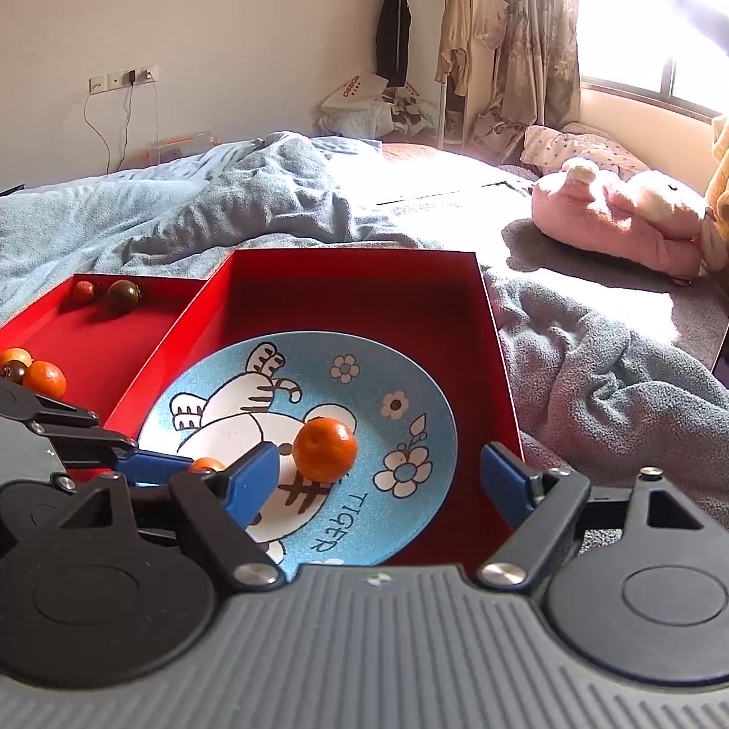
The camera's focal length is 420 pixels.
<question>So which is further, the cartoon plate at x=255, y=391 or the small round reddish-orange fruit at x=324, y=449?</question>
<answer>The cartoon plate</answer>
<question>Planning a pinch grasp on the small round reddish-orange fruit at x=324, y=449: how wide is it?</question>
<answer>4 cm</answer>
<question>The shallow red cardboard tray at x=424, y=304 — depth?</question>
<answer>38 cm</answer>
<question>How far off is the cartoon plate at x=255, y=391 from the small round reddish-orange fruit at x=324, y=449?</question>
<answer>10 cm</answer>
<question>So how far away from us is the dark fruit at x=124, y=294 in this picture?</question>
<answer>41 cm</answer>
